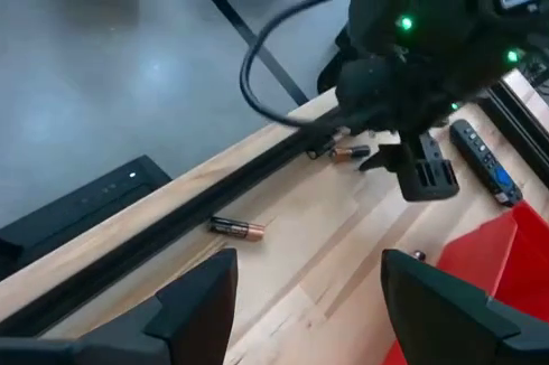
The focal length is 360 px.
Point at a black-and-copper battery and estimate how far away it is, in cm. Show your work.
Location: (242, 230)
Endpoints: (208, 223), (263, 234)
Apparent span = √((263 − 208)² + (234 − 223)²) = 56 px
True span ≈ 4.9 cm
Distance = focal length × true span / apparent span = 360 × 4.9 / 56 = 31.5 cm
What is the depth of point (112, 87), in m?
1.258
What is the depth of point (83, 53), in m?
1.259
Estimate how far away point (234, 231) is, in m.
0.315
